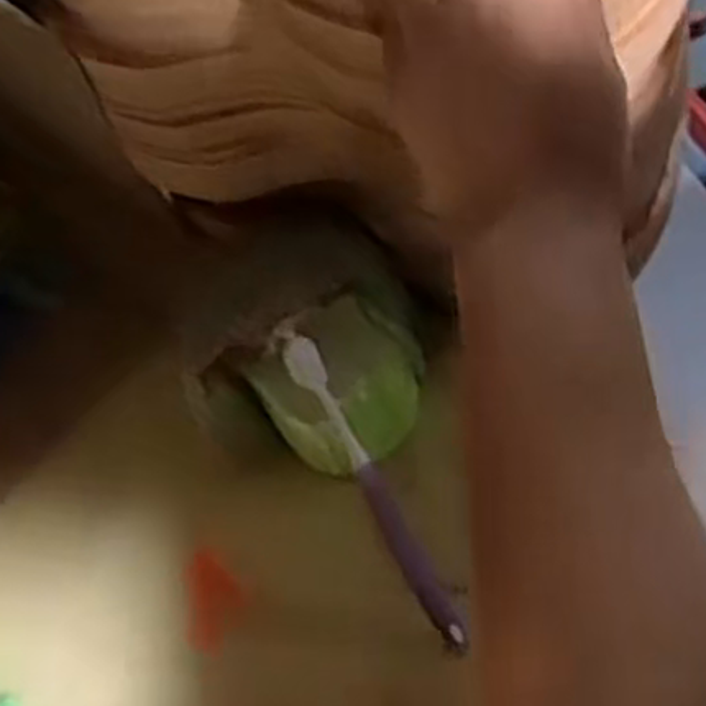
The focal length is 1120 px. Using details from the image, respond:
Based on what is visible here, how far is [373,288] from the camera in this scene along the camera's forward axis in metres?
0.606

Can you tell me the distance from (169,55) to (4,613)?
1.036 ft

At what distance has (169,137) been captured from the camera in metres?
0.585

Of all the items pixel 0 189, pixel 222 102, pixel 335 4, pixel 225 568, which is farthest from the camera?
pixel 0 189

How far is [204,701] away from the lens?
0.608m

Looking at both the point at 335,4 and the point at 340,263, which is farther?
the point at 340,263

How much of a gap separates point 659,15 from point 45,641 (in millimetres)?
451

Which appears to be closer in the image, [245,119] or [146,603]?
[245,119]

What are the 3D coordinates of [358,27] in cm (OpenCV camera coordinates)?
(0.3, -13.7, 46.4)

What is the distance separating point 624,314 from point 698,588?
0.304 feet

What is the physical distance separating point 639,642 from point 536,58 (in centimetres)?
19.6

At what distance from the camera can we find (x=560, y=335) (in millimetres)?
349

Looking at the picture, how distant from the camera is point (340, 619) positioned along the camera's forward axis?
61.1cm

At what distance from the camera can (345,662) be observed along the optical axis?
23.81 inches

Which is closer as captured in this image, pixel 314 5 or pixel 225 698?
pixel 314 5

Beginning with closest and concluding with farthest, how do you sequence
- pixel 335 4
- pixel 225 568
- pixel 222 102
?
pixel 335 4 < pixel 222 102 < pixel 225 568

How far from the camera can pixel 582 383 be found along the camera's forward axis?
33.7 centimetres

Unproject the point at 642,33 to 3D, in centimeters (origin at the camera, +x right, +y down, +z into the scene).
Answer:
(12.9, -14.2, 47.9)

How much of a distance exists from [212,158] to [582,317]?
11.56 inches

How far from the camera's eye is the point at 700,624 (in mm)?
296

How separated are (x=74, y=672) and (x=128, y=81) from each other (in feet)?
1.017

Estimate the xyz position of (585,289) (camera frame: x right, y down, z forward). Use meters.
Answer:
(0.076, -0.021, 0.359)

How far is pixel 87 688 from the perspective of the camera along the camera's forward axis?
619 mm
